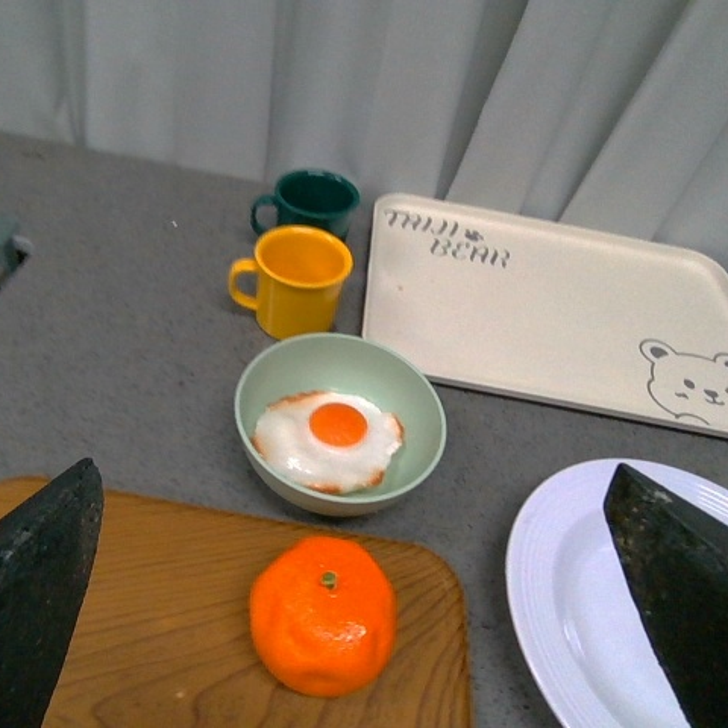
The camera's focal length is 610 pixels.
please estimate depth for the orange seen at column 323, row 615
about 279 mm
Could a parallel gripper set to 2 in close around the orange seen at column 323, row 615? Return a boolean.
false
